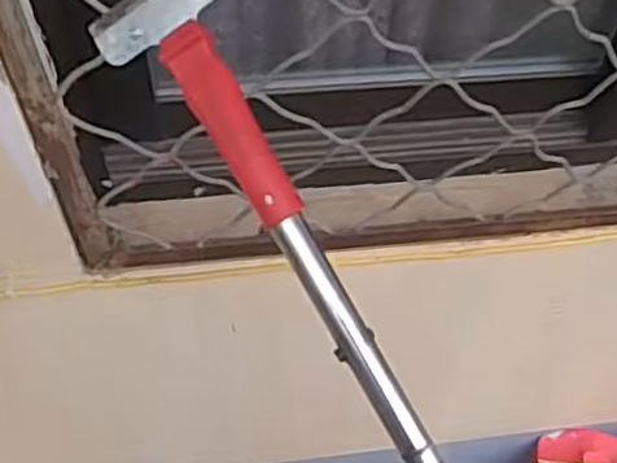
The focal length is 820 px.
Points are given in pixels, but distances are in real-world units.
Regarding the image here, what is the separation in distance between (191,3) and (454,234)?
51.1 centimetres

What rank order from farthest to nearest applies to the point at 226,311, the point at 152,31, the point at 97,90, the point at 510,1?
the point at 226,311 → the point at 510,1 → the point at 97,90 → the point at 152,31

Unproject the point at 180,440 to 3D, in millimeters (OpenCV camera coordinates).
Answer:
(-178, 292, 1133)

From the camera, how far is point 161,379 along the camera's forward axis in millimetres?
1104

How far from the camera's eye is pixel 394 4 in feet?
3.380

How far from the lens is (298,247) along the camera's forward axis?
1.631ft

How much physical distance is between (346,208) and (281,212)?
481 mm

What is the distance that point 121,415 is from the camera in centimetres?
108.4

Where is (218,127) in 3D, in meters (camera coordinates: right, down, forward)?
(-0.053, -0.061, 0.499)

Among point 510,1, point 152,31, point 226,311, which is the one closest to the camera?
point 152,31

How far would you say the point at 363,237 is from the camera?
3.041 ft

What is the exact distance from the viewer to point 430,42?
1087mm

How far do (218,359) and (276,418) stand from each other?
0.424 ft

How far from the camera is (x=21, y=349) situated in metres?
1.007

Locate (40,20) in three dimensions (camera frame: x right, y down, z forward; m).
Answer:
(-0.230, -0.180, 0.736)

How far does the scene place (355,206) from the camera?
0.968 meters

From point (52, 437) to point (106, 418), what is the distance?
0.235 feet

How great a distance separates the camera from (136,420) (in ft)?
3.598

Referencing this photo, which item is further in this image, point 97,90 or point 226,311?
point 226,311

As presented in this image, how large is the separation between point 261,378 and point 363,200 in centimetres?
33.0

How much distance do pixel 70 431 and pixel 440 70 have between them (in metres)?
0.664

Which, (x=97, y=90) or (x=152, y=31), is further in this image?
(x=97, y=90)
